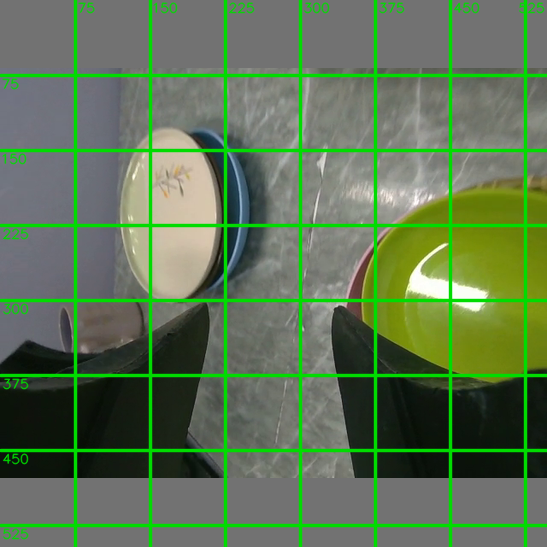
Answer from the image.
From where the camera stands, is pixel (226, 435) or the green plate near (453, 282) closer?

green plate near (453, 282)

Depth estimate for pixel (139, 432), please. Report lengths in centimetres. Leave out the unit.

7.8

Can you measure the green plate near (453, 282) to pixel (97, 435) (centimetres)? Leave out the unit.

20.7

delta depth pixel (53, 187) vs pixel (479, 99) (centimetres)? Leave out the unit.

39.9

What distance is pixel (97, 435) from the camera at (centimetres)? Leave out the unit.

6.2

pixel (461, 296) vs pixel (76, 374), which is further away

pixel (461, 296)

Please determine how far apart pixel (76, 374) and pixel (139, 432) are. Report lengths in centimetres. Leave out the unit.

2.0

